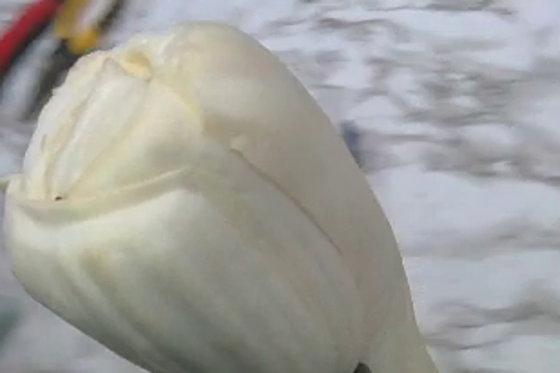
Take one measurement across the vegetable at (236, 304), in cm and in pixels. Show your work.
Real size ~ 5.4 cm
Edges: (127, 360), (389, 228)
Size in the image = sqrt((389 - 127)**2 + (360 - 228)**2) = 293 px
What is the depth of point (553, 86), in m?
0.52
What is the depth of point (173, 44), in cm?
11.0
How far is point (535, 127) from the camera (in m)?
0.51
